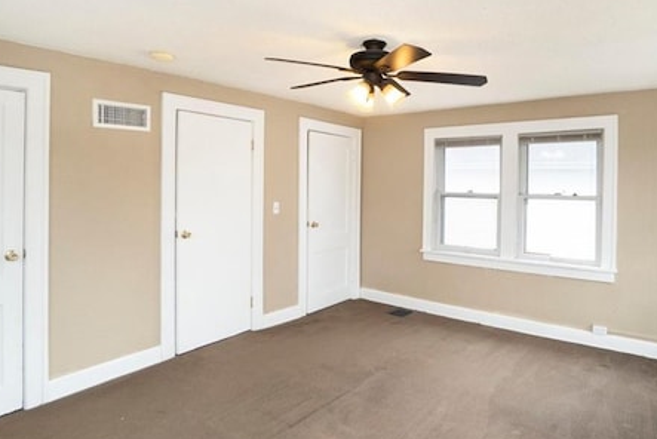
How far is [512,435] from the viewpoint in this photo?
2.51 meters

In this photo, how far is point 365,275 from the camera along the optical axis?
5504 millimetres

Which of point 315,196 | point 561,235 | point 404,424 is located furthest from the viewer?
point 315,196

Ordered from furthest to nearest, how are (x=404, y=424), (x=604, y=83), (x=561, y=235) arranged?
(x=561, y=235), (x=604, y=83), (x=404, y=424)

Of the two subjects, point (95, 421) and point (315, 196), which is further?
point (315, 196)

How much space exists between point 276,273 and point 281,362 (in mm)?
1129

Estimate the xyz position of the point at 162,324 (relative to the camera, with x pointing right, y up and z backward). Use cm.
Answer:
(-132, -83, -375)

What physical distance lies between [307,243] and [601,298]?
9.82 ft

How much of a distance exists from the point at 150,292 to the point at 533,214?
3570 millimetres

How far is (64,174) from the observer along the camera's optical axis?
3135 mm

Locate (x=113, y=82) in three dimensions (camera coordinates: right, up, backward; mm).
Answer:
(-1576, 1034, -3309)

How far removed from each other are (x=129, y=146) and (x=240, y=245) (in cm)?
133

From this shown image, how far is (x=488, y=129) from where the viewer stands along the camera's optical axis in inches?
168

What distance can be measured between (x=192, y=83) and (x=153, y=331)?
6.77ft

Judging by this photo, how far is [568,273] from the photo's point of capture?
152 inches

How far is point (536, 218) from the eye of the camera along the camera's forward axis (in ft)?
13.5

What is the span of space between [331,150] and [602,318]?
10.7 feet

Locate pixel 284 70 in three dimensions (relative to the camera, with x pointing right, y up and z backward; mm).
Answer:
(-335, 1168, -3293)

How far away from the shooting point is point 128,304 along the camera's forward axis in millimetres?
3545

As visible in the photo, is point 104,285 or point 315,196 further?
point 315,196

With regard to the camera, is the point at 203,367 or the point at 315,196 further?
the point at 315,196

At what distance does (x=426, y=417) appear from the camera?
2751mm

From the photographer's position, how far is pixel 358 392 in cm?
312
